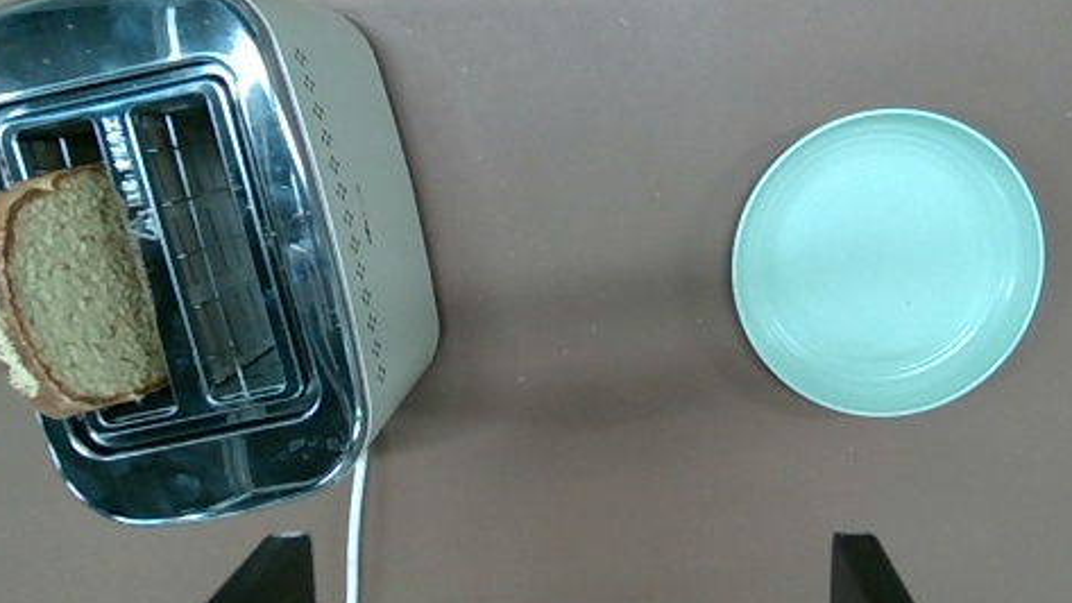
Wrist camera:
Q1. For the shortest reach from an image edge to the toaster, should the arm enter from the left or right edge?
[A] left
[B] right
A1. [A]

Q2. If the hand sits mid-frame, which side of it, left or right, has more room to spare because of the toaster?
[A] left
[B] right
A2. [B]

